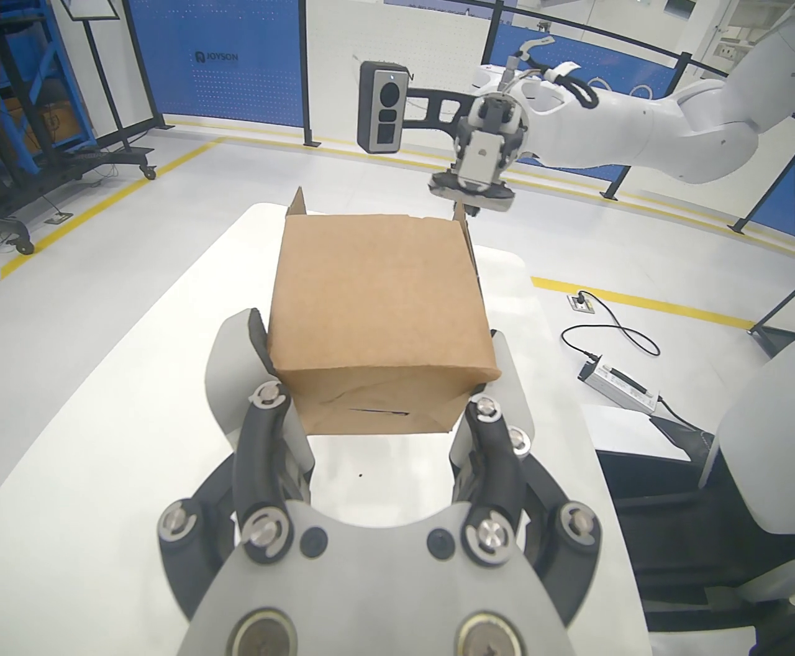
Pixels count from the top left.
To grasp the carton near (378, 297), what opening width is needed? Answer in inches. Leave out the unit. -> 3.1
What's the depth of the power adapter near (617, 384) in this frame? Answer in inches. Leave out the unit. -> 43.6
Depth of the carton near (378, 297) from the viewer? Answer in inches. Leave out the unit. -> 4.3
